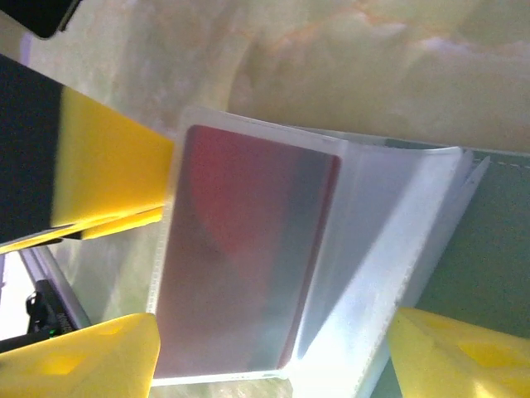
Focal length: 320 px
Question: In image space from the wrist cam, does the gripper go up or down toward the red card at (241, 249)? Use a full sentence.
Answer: Going by the hand-eye camera, the hand must shift toward the red card at (241, 249) up.

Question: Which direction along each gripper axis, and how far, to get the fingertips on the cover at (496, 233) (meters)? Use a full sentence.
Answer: To bring the fingertips to the cover at (496, 233), the gripper must move 0.064 m right, 0.025 m up and 0.010 m forward.

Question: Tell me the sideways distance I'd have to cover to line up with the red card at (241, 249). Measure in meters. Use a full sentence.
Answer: The left/right displacement of the red card at (241, 249) relative to the tool tip is 0.010 m left.

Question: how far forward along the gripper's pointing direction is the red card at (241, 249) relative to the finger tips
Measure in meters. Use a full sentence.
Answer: For the fingertips to be even with the red card at (241, 249), the arm must advance 0.016 m.

